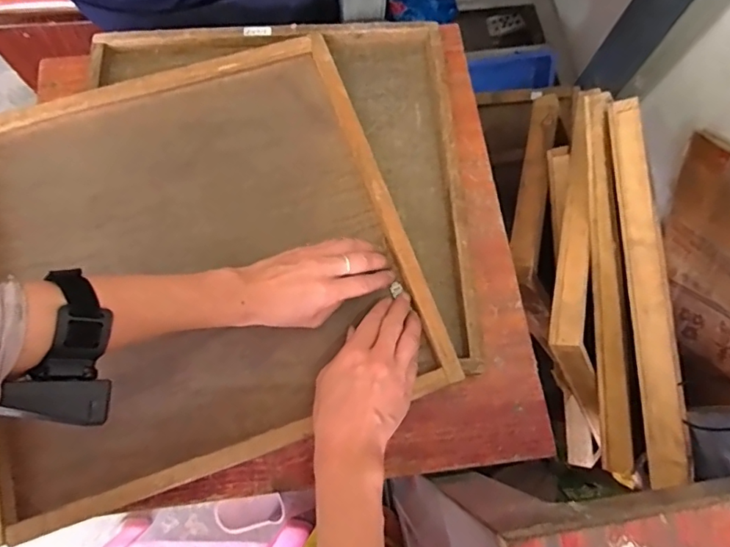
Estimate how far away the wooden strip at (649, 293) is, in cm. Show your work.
Edges: (627, 99), (672, 486)
Physical size ≈ 37.7 cm
Apparent size = sqrt((672 - 627)^2 + (486 - 99)^2) = 390 px
Focal length ≈ 500 px
Distance from the camera = focal length * physical size / apparent size = 500 * 37.7 / 390 = 48.3 cm
